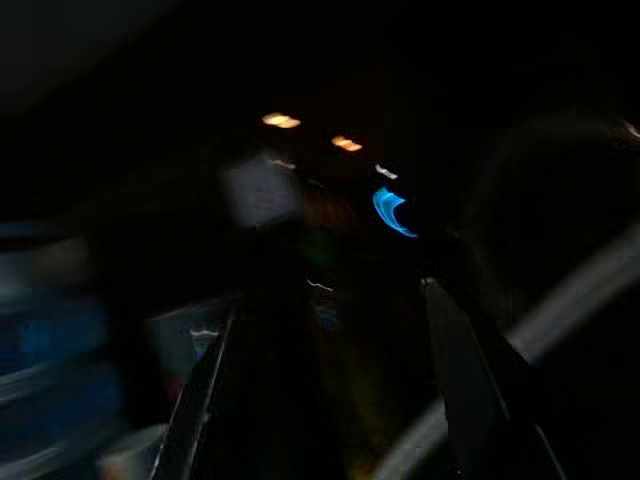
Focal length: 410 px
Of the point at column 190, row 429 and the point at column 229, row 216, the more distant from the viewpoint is the point at column 229, row 216.
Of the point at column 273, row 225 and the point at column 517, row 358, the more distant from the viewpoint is the point at column 273, row 225.
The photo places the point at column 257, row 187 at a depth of 528 millimeters.
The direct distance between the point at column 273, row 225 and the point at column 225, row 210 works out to 83 millimeters.
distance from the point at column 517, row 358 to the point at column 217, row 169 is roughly 521 millimeters
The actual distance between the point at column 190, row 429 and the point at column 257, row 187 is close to 475 millimeters.
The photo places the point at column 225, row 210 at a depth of 552 millimeters.
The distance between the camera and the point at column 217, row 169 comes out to 556 millimeters.
